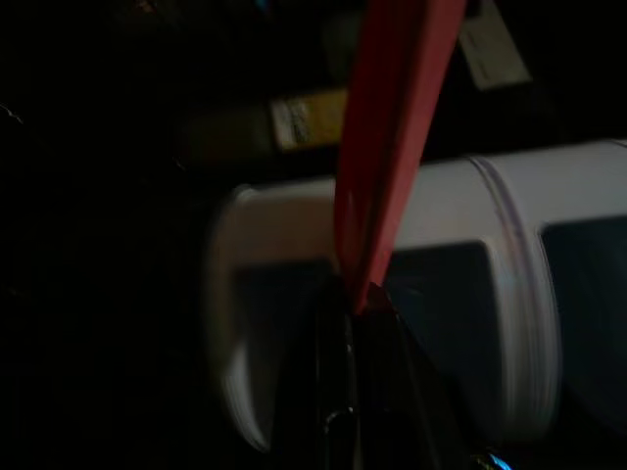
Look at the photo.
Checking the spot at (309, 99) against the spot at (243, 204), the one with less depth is the spot at (243, 204).
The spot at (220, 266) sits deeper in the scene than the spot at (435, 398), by 20.9 centimeters.
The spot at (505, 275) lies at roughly 24.2 centimeters from the camera.
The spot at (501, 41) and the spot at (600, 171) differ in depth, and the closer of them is the spot at (600, 171).
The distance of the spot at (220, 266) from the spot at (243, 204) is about 6.1 centimeters.
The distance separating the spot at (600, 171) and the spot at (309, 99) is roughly 35.0 centimeters.
